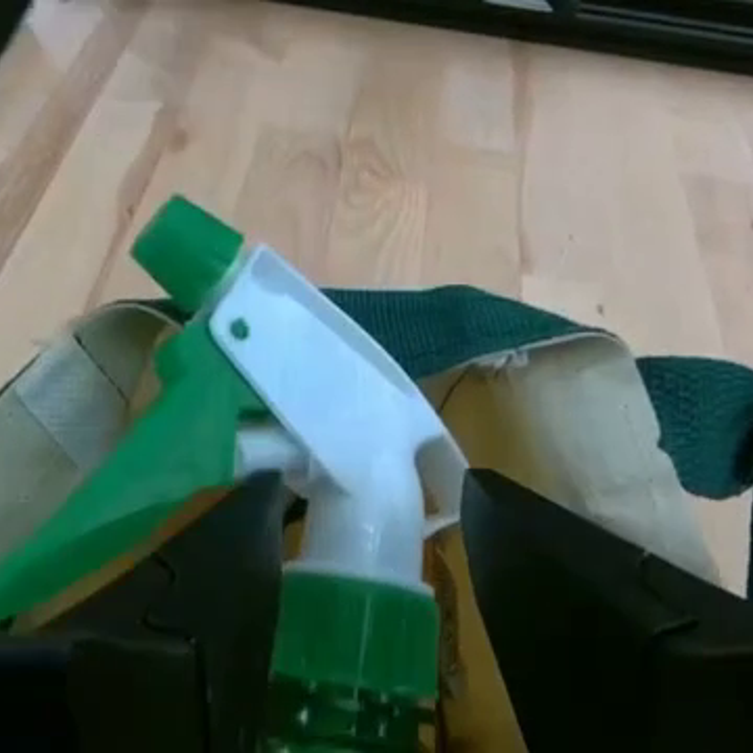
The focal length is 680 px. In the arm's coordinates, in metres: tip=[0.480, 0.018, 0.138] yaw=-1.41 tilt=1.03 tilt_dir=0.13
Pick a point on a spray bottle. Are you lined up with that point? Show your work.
Spray bottle: pixel (302, 461)
Going straight down, the gripper lands at: (369, 497)
Error right in the image ≈ -0.011 m
Error up in the image ≈ 0.005 m
Image right, in the arm's axes = (cos(yaw), sin(yaw)) = (cos(-1.41), sin(-1.41)) = (0.160, -0.987)
Image up, in the arm's axes = (-sin(yaw), cos(yaw)) = (0.987, 0.160)
Move = error right * image right + error up * image up = -0.011 * (0.160, -0.987) + 0.005 * (0.987, 0.160) = (0.003, 0.012) m
Goal = tip + move = (0.480, 0.018) + (0.003, 0.012) = (0.483, 0.030) m
Distance to move = sqrt(0.003^2 + 0.012^2) = 0.012 m
Lined up (within 0.02 m)? 0.012 < 0.02, so yes
